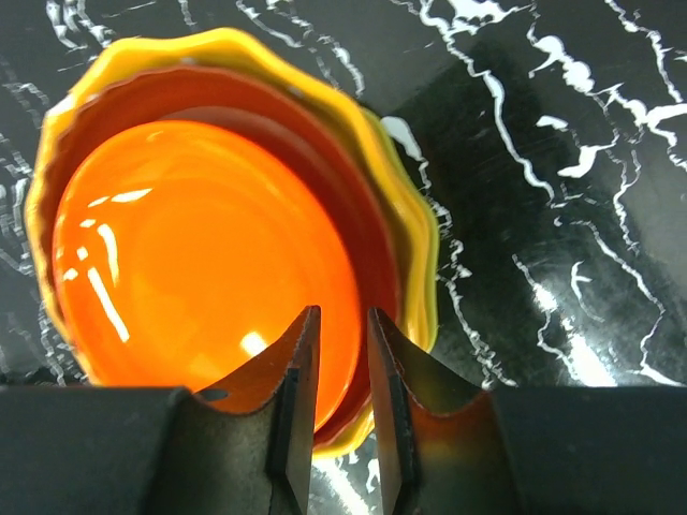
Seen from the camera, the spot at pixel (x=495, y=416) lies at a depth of 4 cm.
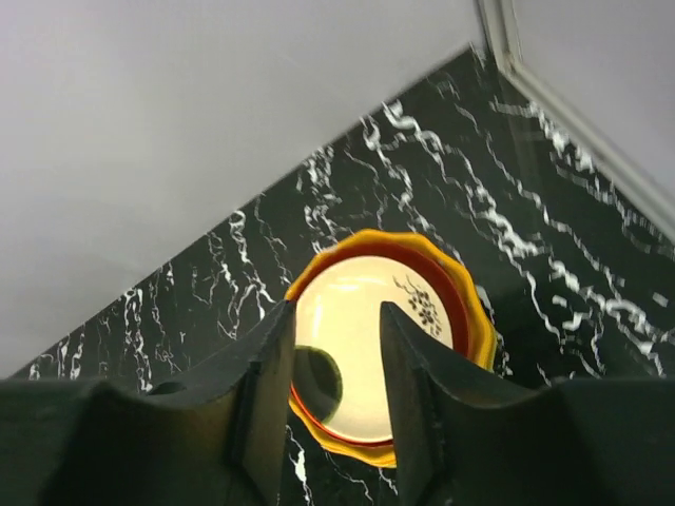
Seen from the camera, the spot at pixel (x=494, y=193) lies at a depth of 41 cm.
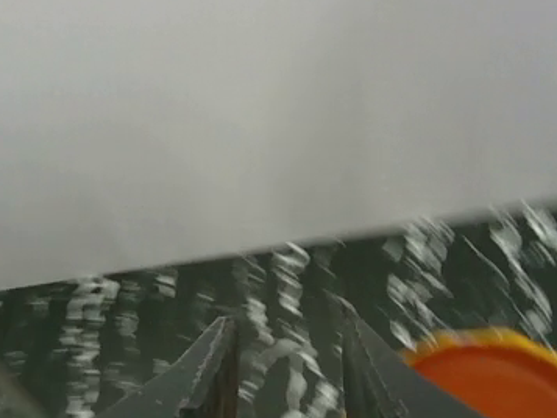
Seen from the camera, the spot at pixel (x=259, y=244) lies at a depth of 65 cm.
